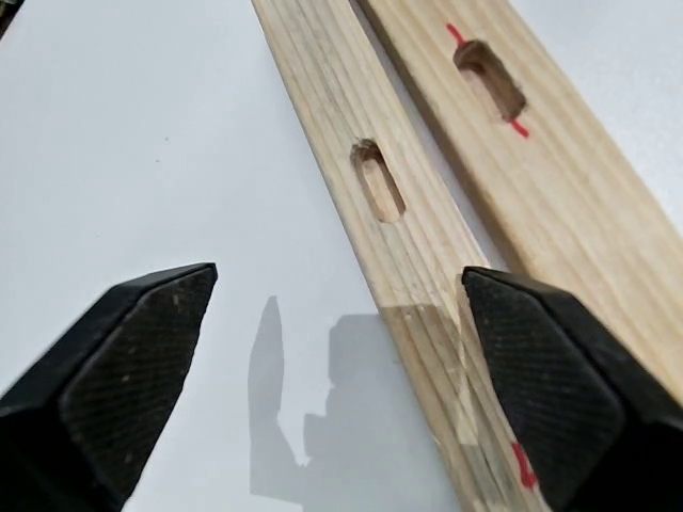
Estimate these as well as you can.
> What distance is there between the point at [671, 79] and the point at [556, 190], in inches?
It comes to 2.2 inches.
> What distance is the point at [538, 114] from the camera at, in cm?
9.4 centimetres.
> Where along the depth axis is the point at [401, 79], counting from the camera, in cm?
It's about 11.5 centimetres away.
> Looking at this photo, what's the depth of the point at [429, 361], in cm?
Depth: 9.8 centimetres.
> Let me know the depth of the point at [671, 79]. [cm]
Roughly 9.8 centimetres from the viewpoint.
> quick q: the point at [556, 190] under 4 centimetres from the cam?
no
